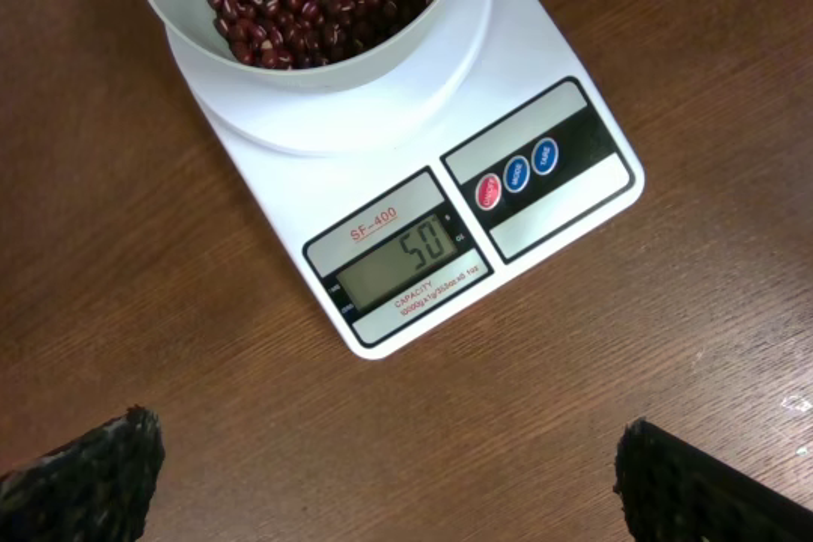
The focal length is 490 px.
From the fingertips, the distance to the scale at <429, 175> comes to 0.142 m.
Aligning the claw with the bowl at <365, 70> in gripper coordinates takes 0.012 m to the left and 0.060 m up.
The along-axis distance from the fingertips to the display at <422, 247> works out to 0.128 m.
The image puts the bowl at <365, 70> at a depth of 0.179 m.
